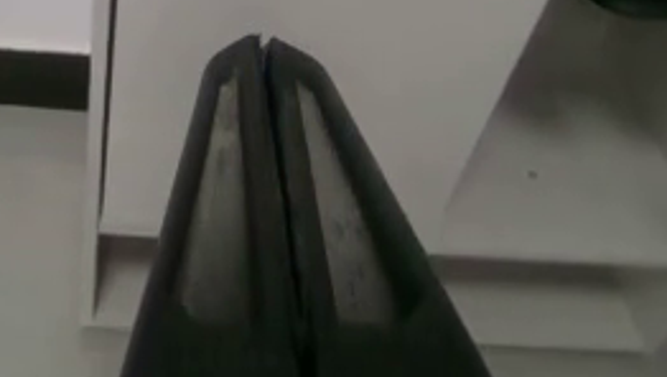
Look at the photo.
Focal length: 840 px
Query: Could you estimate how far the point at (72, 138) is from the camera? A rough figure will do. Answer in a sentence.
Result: The camera is 0.84 meters from the point at (72, 138).
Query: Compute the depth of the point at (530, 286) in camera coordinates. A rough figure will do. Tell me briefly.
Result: Roughly 0.86 meters from the viewpoint.
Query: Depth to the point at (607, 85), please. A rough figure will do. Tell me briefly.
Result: Roughly 0.87 meters.
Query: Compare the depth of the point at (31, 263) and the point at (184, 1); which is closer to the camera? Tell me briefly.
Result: The point at (184, 1), it seems.
